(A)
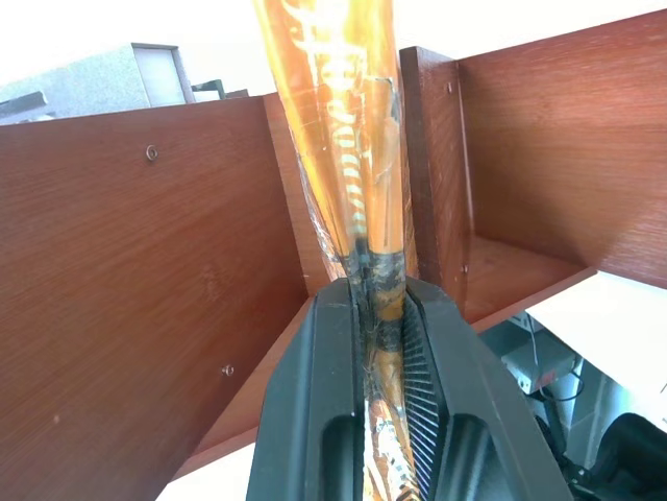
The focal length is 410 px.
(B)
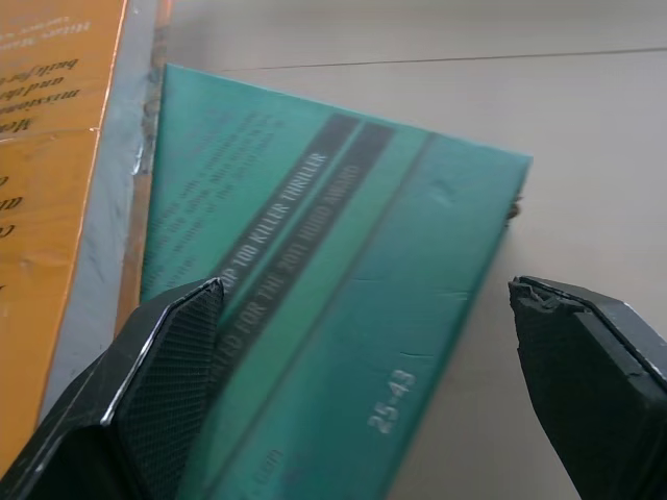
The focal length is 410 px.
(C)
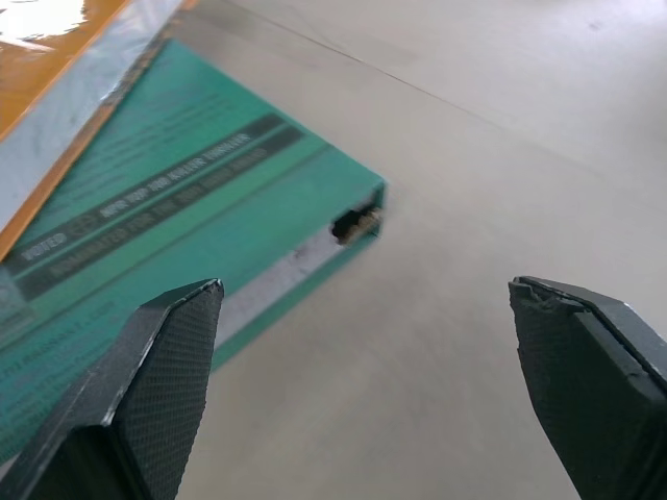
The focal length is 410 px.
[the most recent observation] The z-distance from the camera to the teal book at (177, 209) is 13.1 cm.
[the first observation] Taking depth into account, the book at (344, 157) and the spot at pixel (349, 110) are 0.8 cm apart.
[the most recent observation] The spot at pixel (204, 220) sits 12.8 cm from the camera.
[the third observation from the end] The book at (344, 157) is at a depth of 7.4 cm.
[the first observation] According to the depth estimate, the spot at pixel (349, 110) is 7.1 cm from the camera.
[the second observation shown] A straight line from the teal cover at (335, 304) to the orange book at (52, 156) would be 8.8 cm long.
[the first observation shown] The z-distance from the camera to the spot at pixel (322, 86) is 7.1 cm.
